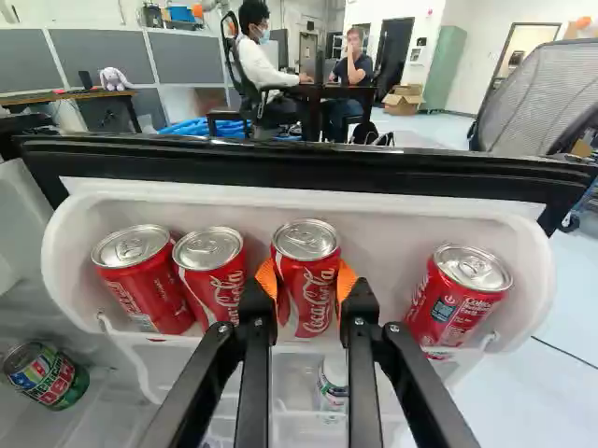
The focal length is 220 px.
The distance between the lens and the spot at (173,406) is 0.3 ft.
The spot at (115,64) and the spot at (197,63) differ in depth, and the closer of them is the spot at (115,64).
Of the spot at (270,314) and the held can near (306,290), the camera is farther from the held can near (306,290).
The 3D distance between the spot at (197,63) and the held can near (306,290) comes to 12.6 ft.
